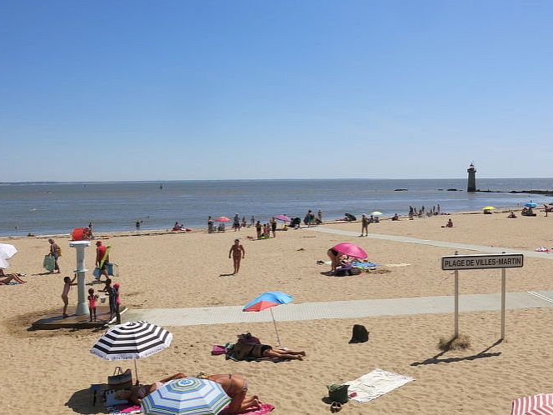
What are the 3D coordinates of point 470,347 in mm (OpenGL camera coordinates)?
(3540, -2567, -8895)

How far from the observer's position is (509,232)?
29892 mm

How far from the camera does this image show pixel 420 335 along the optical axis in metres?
9.75

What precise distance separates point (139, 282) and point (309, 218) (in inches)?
870

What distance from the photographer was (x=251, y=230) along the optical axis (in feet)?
120

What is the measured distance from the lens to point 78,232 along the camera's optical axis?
44.5 feet

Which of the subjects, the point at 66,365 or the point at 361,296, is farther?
the point at 361,296

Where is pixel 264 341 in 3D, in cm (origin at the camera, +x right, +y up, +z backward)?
(-24, -266, -972)

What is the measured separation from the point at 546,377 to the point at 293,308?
19.7 feet

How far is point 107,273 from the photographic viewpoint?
54.6ft

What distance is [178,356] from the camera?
9.05 metres

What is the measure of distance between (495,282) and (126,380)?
11.2 m

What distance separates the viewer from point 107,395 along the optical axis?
7143 millimetres

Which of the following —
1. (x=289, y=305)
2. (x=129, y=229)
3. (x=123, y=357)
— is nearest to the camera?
(x=123, y=357)

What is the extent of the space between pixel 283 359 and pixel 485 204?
75316mm

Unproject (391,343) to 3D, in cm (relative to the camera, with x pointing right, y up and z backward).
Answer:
(221, -261, -933)

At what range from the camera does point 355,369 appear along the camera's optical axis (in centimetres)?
813

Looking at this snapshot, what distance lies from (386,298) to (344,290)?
1574mm

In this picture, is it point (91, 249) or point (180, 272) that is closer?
point (180, 272)

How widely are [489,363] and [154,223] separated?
45.9 metres

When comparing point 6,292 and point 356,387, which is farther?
point 6,292

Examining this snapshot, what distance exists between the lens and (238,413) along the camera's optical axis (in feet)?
21.7

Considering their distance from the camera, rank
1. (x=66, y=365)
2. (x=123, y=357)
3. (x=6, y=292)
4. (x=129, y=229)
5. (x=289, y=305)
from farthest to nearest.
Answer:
1. (x=129, y=229)
2. (x=6, y=292)
3. (x=289, y=305)
4. (x=66, y=365)
5. (x=123, y=357)
